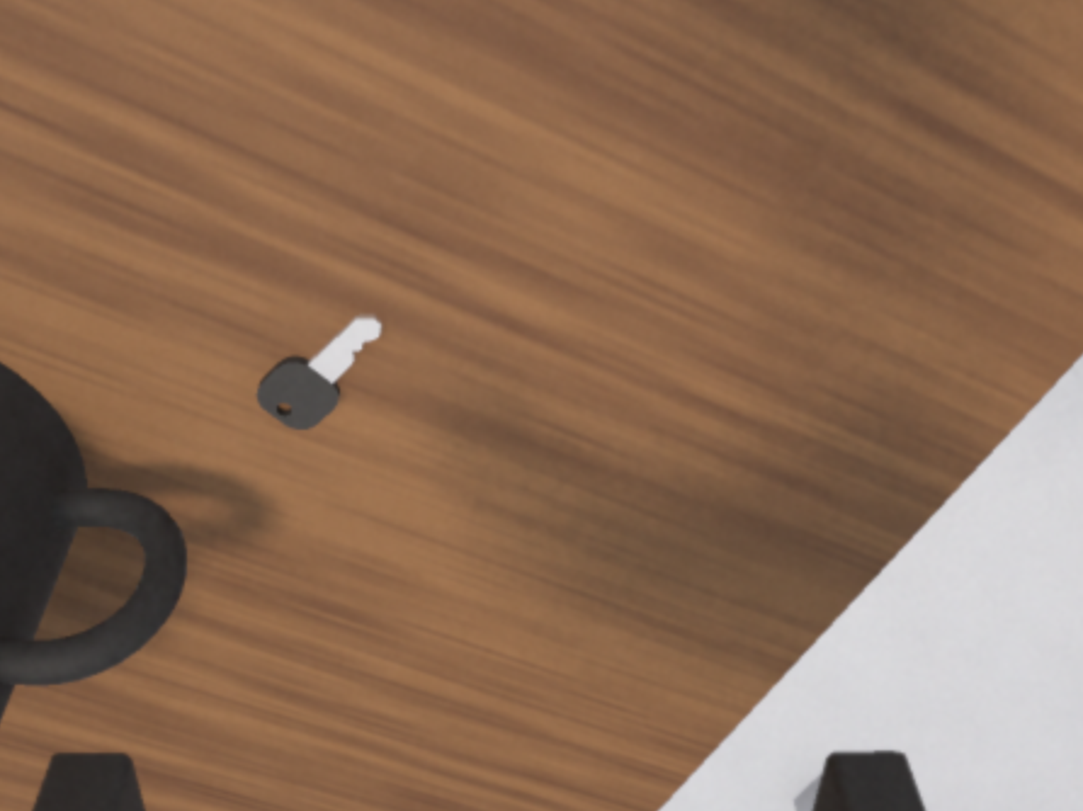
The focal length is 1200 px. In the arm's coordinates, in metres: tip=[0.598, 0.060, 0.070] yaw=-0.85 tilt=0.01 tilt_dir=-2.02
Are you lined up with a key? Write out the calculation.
Key: pixel (314, 377)
Where the gripper would land: (476, 211)
Error right in the picture ≈ -0.040 m
Error up in the picture ≈ -0.044 m
Picture right, in the arm's axes = (cos(yaw), sin(yaw)) = (cos(-0.85), sin(-0.85)) = (0.660, -0.751)
Picture up, in the arm's axes = (-sin(yaw), cos(yaw)) = (0.751, 0.660)
Move = error right · picture right + error up · picture up = -0.040 · (0.660, -0.751) + (-0.044) · (0.751, 0.660) = (-0.059, 0.001) m
Target = tip + move = (0.598, 0.060) + (-0.059, 0.001) = (0.539, 0.061) m
Distance to move = √((-0.059)² + 0.001²) = 0.059 m
Lined up (within 0.02 m)? 0.059 ≥ 0.02, so no
